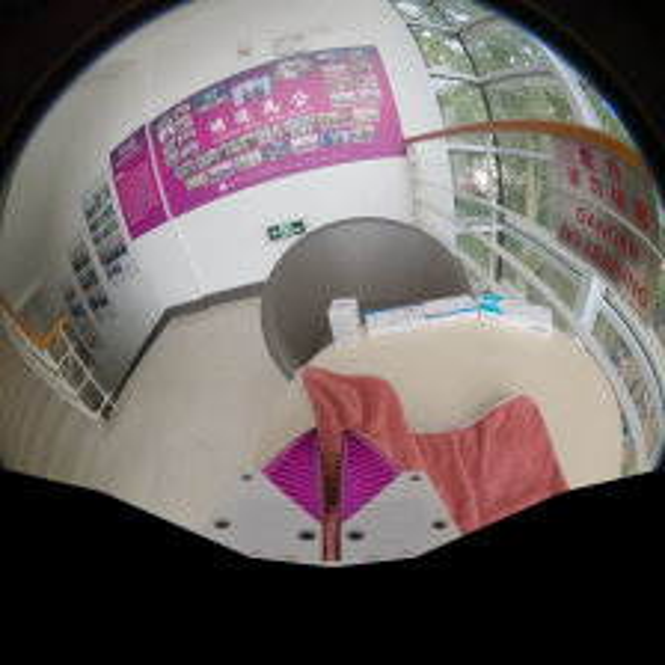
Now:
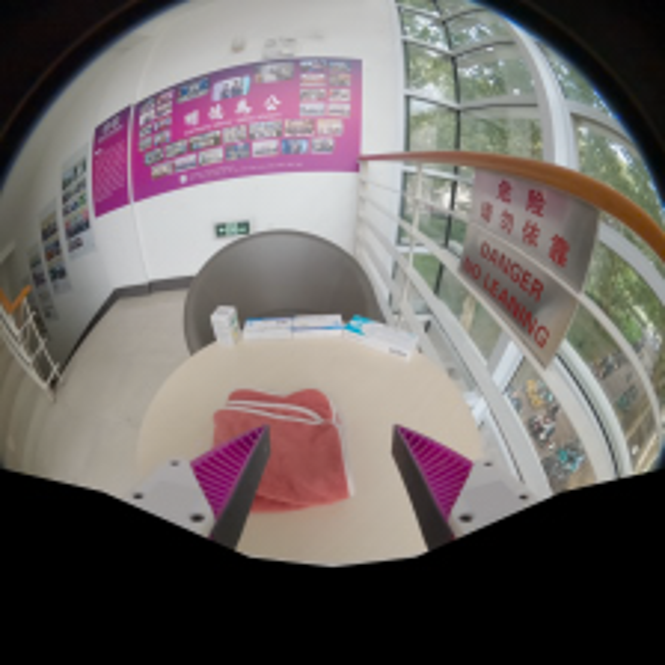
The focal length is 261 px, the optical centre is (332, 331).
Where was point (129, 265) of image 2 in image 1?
[179, 283]
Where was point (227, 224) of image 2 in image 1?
[280, 225]
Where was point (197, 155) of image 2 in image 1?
[233, 161]
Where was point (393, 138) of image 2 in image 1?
[430, 117]
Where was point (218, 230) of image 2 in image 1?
[271, 233]
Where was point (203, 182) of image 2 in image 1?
[245, 187]
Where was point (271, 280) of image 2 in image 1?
[353, 272]
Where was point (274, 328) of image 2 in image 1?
[404, 317]
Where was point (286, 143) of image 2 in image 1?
[325, 136]
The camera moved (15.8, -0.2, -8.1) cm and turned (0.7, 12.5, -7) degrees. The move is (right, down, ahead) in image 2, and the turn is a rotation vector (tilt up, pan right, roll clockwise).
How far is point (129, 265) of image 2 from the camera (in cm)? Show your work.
Same point in image 1: (179, 283)
Lens distortion: too large to triangulate
Depth ~ 210.0 cm
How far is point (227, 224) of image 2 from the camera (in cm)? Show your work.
Same point in image 1: (280, 225)
Lens distortion: too large to triangulate
Depth ~ 207.0 cm
